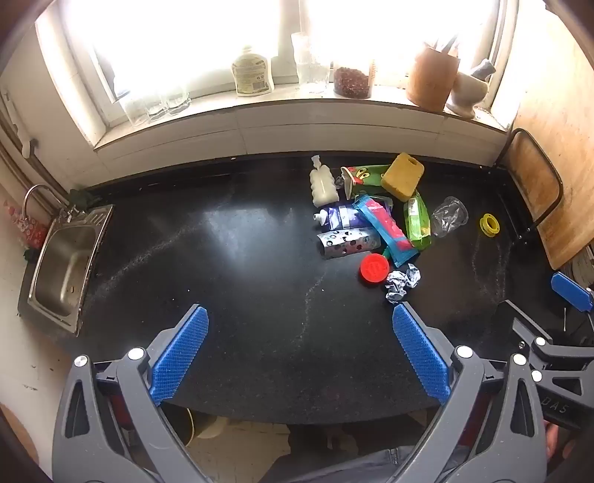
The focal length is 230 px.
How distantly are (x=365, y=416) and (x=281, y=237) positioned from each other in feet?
1.14

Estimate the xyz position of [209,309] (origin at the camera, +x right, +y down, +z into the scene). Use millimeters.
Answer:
(-152, 117, 362)

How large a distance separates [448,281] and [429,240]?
0.308 feet

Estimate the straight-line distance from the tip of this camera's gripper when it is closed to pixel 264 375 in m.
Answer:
0.25

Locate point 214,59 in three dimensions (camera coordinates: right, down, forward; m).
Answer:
(-0.176, -0.386, 0.345)

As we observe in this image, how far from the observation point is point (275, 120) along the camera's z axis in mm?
413

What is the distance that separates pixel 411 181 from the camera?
0.38 m

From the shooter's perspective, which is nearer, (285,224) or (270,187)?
(285,224)

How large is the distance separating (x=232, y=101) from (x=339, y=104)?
8.43 inches

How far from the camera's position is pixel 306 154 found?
1.576ft

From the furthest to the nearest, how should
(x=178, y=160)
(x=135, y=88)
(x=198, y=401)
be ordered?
(x=178, y=160) > (x=135, y=88) > (x=198, y=401)

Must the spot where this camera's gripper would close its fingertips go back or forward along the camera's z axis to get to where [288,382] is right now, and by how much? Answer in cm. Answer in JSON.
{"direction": "forward", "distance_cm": 16.9}

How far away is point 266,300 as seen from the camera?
0.37 metres

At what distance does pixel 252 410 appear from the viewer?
0.28 m

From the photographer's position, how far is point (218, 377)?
0.30 m

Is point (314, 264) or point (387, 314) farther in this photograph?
point (314, 264)

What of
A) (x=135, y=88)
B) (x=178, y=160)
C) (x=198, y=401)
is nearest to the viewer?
(x=198, y=401)

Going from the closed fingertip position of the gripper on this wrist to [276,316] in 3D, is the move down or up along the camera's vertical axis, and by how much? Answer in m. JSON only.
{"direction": "down", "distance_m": 0.085}

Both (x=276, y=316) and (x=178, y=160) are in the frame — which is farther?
(x=178, y=160)

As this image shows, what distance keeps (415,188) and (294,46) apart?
1.158 ft

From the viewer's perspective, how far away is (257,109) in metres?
0.39

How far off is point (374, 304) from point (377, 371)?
0.368 feet

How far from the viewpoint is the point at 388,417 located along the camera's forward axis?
260 mm

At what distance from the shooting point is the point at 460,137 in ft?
1.30

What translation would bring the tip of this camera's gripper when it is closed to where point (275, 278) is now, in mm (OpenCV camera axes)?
(-38, 28, 255)

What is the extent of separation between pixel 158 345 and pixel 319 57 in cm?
46.7

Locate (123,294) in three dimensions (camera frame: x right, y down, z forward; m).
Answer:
(-0.378, 0.113, 0.378)
